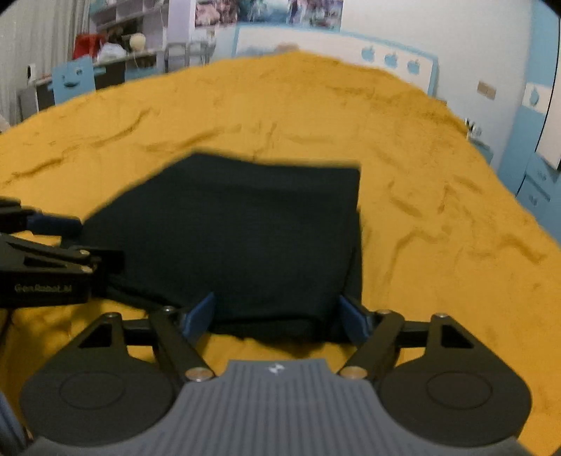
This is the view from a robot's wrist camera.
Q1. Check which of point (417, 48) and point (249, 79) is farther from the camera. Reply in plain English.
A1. Point (417, 48) is further.

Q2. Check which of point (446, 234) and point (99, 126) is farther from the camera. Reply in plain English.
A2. Point (99, 126) is further.

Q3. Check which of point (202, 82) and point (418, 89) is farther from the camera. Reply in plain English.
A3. Point (418, 89) is further.

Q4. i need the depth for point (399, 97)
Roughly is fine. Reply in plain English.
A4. Around 1.06 metres.

